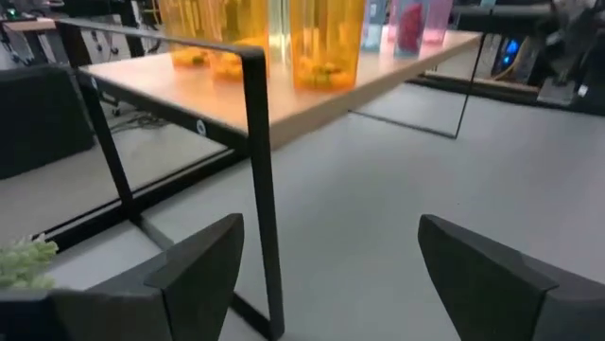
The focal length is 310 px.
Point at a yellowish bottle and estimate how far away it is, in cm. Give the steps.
Pixel: (326, 20)
Endpoints: (291, 45), (359, 45)
Size in pixels = 359 - 291 = 68 px
Physical size ≈ 4.1 cm
Distance from the camera = focal length * physical size / size in pixels = 310 * 4.1 / 68 = 18.7 cm
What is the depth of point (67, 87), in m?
2.035
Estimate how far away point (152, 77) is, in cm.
21.2
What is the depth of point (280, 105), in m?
0.161
